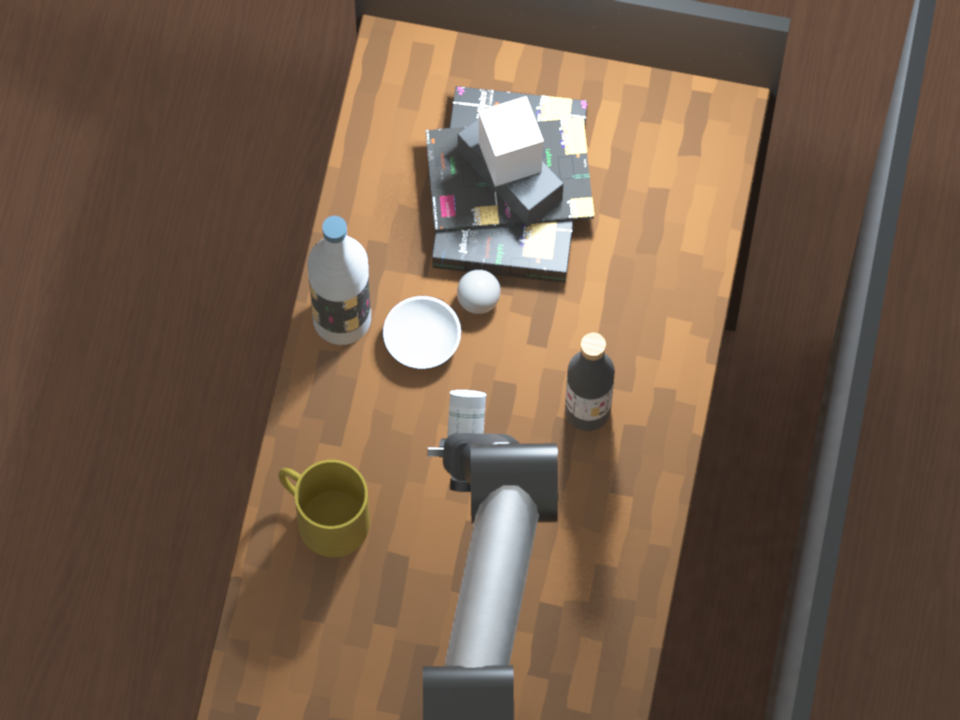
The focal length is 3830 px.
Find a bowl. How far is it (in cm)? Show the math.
Location: (422, 332)
Edges: (383, 332), (459, 332)
Apparent size = 459 - 383 = 76 px
Actual size ~ 9.9 cm
Distance from the camera = focal length * actual size / apparent size = 3830 * 9.9 / 76 = 498.9 cm
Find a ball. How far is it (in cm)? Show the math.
Location: (478, 292)
Edges: (463, 307), (493, 277)
Apparent size = sqrt((493 - 463)**2 + (307 - 277)**2) = 42 px
Actual size ~ 5.5 cm
Distance from the camera = focal length * actual size / apparent size = 3830 * 5.5 / 42 = 501.5 cm
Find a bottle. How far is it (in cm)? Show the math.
Location: (590, 385)
Edges: (566, 380), (613, 383)
Apparent size = sqrt((613 - 566)**2 + (383 - 380)**2) = 47 px
Actual size ~ 5.9 cm
Distance from the camera = focal length * actual size / apparent size = 3830 * 5.9 / 47 = 480.8 cm
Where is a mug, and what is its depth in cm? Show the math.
Location: (330, 506)
Edges: (315, 463), (349, 552)
Apparent size = sqrt((349 - 315)**2 + (552 - 463)**2) = 95 px
Actual size ~ 12.7 cm
Distance from the camera = focal length * actual size / apparent size = 3830 * 12.7 / 95 = 512.0 cm
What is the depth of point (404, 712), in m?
4.812
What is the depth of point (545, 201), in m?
4.967
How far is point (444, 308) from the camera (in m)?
4.985
